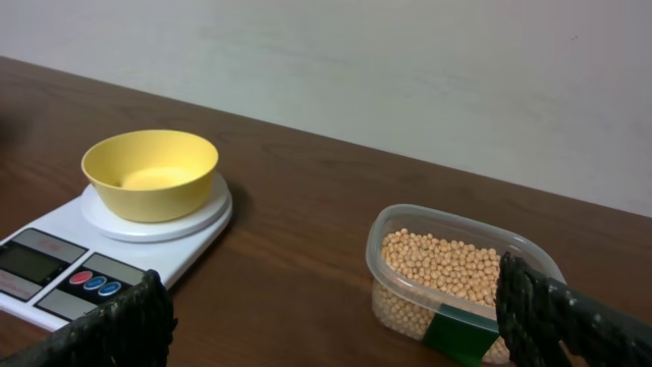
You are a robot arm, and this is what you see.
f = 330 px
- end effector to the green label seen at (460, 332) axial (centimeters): 9.9
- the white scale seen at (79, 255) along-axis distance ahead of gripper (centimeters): 15.7
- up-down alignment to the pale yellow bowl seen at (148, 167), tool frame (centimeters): down 6.5
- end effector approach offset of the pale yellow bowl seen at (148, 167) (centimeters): 26.3
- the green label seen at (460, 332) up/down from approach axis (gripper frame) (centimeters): down 12.6
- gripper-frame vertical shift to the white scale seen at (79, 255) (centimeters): down 10.4
